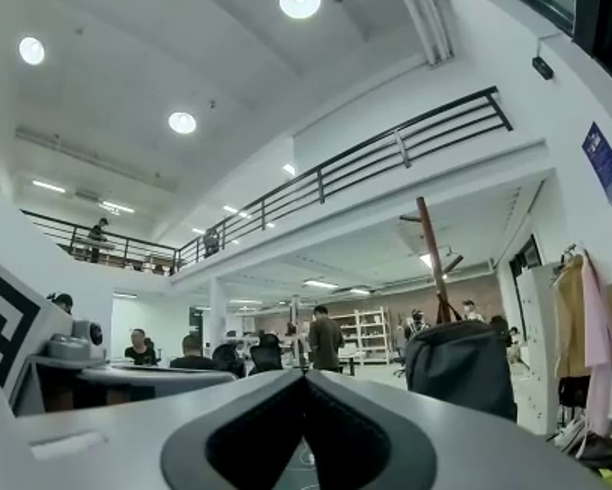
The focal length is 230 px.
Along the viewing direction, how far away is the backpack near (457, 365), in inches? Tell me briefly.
The backpack near (457, 365) sits 19.7 inches from the camera.
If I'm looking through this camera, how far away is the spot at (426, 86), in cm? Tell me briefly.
Along the camera's viewing axis, the spot at (426, 86) is 283.8 centimeters out.
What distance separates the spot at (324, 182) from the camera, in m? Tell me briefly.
The z-distance from the camera to the spot at (324, 182) is 3.573 meters.
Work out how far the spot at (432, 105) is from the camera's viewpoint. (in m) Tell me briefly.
The range from the camera to the spot at (432, 105) is 2.696 meters.
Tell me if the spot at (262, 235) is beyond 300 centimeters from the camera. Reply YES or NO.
YES
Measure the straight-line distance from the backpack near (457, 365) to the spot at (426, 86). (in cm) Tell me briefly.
The backpack near (457, 365) and the spot at (426, 86) sit about 387.7 centimeters from each other.
